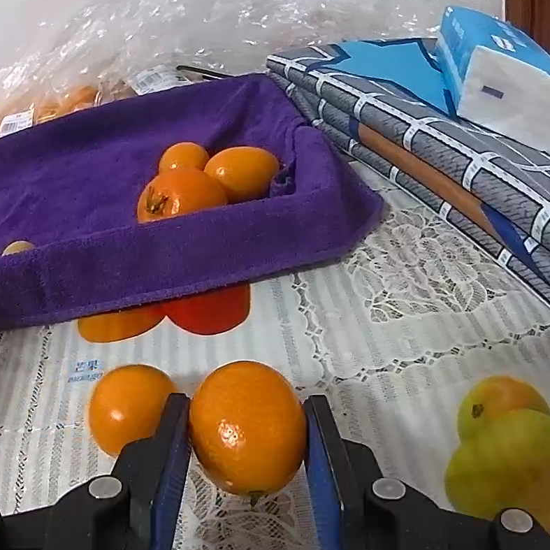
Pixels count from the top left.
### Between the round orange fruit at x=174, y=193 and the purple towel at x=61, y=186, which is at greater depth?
the purple towel

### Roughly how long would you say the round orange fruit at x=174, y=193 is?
3.7 centimetres

